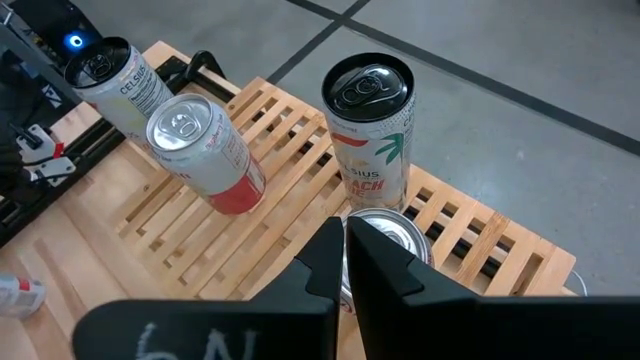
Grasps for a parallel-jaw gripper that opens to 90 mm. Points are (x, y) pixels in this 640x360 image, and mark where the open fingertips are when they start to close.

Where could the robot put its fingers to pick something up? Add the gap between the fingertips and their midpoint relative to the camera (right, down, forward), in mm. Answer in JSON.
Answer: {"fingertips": [[158, 179], [240, 115]], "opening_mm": 86, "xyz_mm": [-98, -26, 272]}

